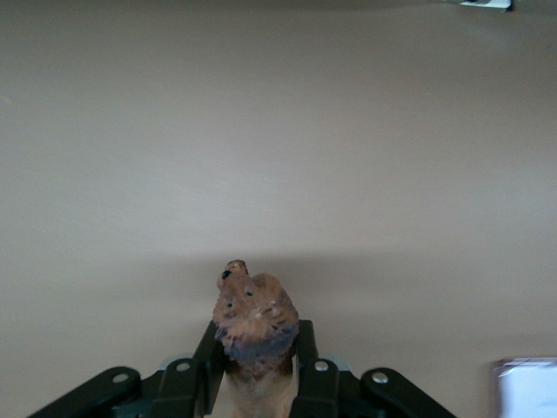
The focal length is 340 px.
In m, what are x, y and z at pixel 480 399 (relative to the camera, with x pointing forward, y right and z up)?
(0.278, 0.166, -0.155)

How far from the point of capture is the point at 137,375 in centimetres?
11.1

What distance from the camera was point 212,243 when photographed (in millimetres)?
265

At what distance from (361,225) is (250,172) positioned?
100 mm

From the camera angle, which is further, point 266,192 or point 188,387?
point 266,192

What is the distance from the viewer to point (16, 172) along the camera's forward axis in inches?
9.95

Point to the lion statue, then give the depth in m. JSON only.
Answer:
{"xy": [255, 312], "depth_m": 0.122}

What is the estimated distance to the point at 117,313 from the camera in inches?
10.04

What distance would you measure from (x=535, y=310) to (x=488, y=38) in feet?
0.787

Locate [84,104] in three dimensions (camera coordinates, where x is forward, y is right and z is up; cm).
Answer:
(26.0, -15.3, 8.5)

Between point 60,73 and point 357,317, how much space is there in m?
0.303

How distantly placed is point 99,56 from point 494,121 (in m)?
0.333

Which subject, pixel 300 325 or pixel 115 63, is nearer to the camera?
pixel 300 325

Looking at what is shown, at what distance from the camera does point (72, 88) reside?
260 mm

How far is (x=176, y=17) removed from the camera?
27.0 centimetres

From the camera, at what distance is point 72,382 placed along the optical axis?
249 mm

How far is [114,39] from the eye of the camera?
10.42 inches

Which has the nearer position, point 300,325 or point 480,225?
point 300,325
